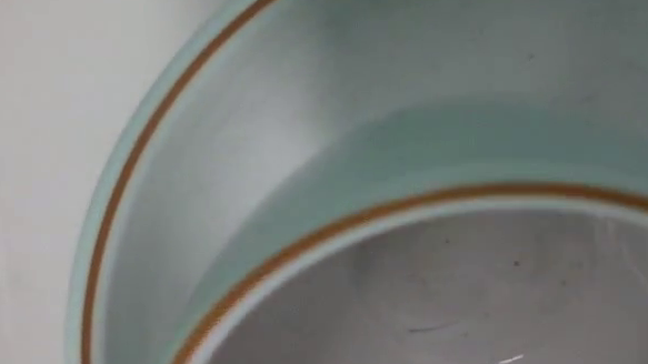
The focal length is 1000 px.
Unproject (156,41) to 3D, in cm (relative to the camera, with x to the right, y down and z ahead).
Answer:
(-2.7, -2.2, 16.1)

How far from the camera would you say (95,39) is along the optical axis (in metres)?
0.158

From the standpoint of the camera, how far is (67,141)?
164mm

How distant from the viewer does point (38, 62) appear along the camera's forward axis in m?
0.158

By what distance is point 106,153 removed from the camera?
6.54 inches

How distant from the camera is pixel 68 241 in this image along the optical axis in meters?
0.170

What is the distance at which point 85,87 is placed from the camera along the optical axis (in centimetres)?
16.1

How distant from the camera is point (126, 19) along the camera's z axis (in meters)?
0.158

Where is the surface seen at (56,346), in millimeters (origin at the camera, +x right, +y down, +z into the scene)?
(-45, 28, 172)

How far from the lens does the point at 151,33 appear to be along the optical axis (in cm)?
16.0

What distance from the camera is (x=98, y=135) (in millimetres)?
165
